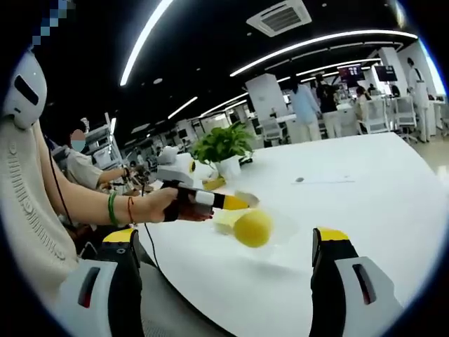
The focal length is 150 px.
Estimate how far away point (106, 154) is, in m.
1.789
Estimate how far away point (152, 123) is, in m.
5.426
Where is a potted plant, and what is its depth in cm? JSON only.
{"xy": [220, 147], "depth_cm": 78.9}
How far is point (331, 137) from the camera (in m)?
2.349
